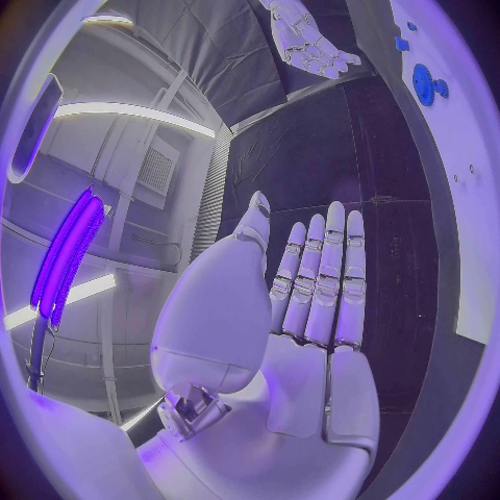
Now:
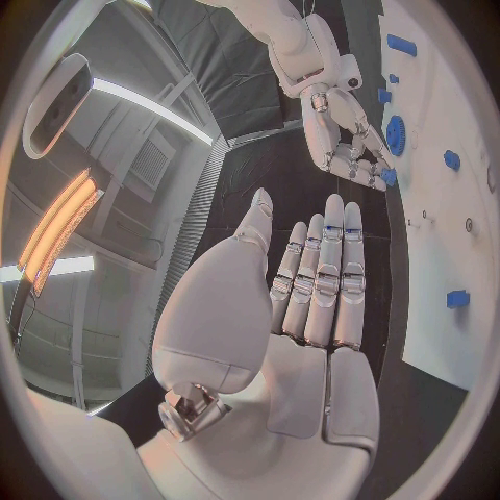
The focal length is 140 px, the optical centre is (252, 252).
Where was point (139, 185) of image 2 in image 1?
[148, 195]
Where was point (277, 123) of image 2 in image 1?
[280, 97]
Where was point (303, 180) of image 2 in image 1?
[317, 151]
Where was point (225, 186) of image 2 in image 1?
[235, 175]
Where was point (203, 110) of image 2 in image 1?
[200, 105]
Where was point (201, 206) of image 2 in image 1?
[213, 201]
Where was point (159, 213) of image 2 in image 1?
[173, 216]
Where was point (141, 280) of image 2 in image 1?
[163, 286]
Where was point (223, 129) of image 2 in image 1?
[224, 117]
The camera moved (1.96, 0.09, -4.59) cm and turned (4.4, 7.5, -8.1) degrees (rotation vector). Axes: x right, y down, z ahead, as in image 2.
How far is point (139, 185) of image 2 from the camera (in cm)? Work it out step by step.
In image 1: (148, 195)
Lens distortion: too large to triangulate
Depth by eye ≈ 151.7 cm
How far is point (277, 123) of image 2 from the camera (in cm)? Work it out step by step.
In image 1: (280, 97)
Lens distortion: too large to triangulate
Depth by eye ≈ 105.7 cm
